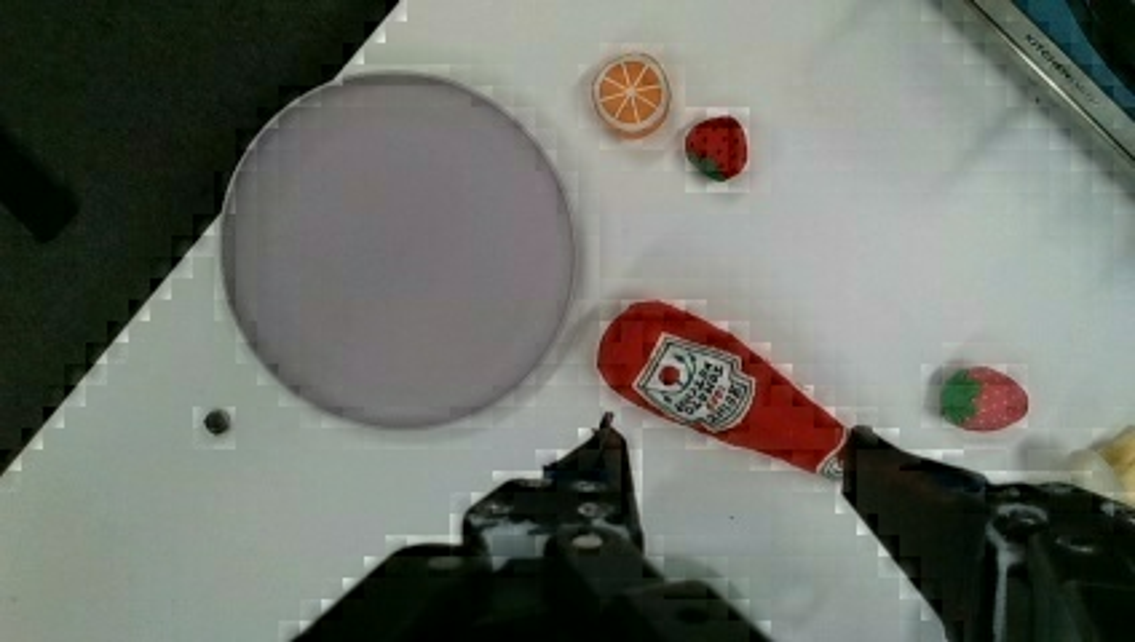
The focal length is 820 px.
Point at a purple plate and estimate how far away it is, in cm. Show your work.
Location: (400, 247)
Endpoints: (400, 73), (400, 426)
Apparent size = 426 − 73 = 353 px
Physical size ≈ 23.6 cm
Distance = focal length × physical size ÷ apparent size = 820 × 23.6 ÷ 353 = 54.8 cm
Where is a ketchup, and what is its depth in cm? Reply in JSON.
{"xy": [718, 389], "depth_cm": 53.9}
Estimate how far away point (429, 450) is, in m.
0.574
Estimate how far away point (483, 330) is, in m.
0.573
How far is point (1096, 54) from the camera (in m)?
0.540
